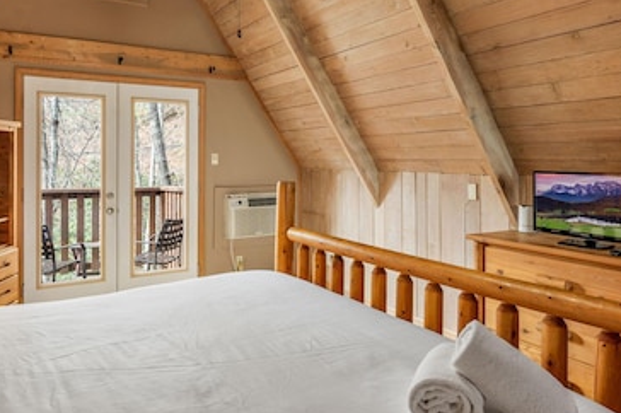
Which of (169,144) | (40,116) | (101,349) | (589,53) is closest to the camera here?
(101,349)

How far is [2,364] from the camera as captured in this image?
4.59ft

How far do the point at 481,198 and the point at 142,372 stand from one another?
2.83 metres

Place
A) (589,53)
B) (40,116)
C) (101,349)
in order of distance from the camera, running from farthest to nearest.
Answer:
(40,116)
(589,53)
(101,349)

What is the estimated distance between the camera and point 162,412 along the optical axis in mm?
1181

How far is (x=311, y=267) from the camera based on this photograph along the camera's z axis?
8.97 ft

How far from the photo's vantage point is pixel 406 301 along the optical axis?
208cm

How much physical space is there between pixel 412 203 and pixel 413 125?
70 cm

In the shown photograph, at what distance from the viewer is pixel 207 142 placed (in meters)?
4.62

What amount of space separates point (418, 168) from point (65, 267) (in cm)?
288

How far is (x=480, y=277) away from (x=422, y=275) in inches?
8.8

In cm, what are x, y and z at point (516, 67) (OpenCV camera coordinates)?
(110, -76, 293)

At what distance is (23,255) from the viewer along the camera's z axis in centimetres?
380

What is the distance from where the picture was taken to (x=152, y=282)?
4449mm

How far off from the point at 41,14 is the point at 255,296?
9.87ft

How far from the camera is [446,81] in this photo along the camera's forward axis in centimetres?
309

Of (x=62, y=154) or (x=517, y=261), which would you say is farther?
(x=62, y=154)

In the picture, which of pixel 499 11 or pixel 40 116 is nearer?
pixel 499 11

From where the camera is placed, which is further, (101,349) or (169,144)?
(169,144)

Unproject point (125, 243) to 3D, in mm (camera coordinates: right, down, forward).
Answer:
(-1547, 302, 4259)

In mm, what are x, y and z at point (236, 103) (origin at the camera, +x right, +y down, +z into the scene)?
(-697, -959, 4772)

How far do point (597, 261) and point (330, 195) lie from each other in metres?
2.73

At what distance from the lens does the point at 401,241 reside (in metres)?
4.31
